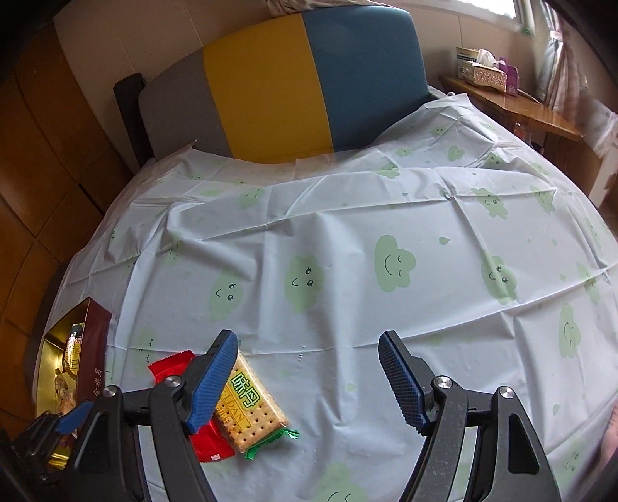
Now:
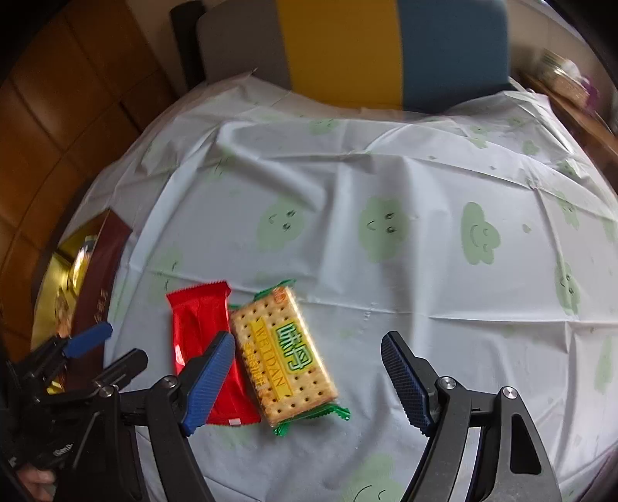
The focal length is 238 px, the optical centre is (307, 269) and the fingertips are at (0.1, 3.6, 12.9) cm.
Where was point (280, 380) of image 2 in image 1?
[240, 416]
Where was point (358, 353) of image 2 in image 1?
[298, 386]
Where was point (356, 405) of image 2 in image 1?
[305, 427]
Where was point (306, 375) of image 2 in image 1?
[258, 409]
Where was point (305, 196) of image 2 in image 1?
[241, 268]
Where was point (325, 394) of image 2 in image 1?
[274, 421]
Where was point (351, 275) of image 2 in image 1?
[283, 326]
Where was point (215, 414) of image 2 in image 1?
[200, 453]
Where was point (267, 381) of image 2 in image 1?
[231, 419]
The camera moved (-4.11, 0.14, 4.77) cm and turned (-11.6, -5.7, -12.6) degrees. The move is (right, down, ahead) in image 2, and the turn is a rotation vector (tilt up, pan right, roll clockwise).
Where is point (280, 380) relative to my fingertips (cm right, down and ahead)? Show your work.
In image 1: (240, 416)
Lens distortion: too large to triangulate
Depth ~ 13.8 cm
Right of the camera ~ -1.7 cm
Down from the camera ~ 7.0 cm
From the fingertips = (right, down, depth) - fingertips = (-1.7, 7.0, 13.8) - (0.1, 3.6, 12.9) = (-1.8, 3.4, 0.9) cm
Would the fingertips close on that exact spot? no
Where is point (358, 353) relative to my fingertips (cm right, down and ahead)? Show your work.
In image 1: (298, 386)
Lens distortion: too large to triangulate
Depth ~ 15.4 cm
Right of the camera ~ 3.5 cm
Down from the camera ~ 5.8 cm
From the fingertips = (right, down, depth) - fingertips = (3.5, 5.8, 15.4) - (0.1, 3.6, 12.9) = (3.4, 2.2, 2.5) cm
Would the fingertips close on that exact spot? no
